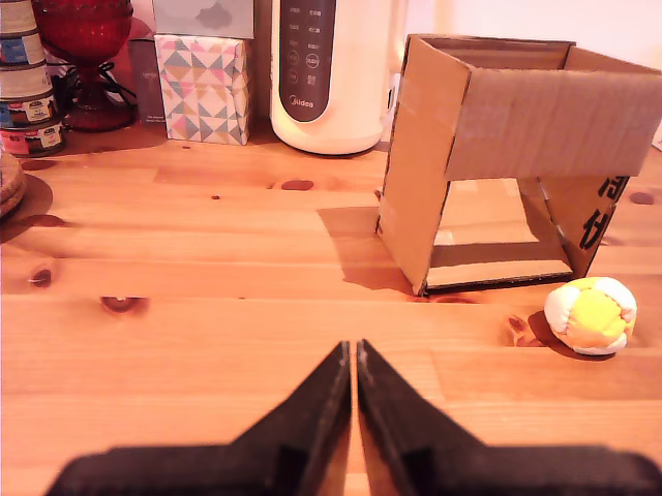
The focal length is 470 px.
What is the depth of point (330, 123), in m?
0.552
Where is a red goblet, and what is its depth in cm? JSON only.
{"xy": [86, 42], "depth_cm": 51.8}
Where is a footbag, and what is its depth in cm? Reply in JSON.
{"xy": [590, 315], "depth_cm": 31.5}
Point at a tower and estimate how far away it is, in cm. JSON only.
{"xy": [517, 135], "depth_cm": 30.3}
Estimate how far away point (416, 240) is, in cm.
36.6
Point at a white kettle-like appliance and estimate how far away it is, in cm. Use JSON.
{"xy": [331, 72], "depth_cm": 51.6}
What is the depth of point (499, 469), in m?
0.054
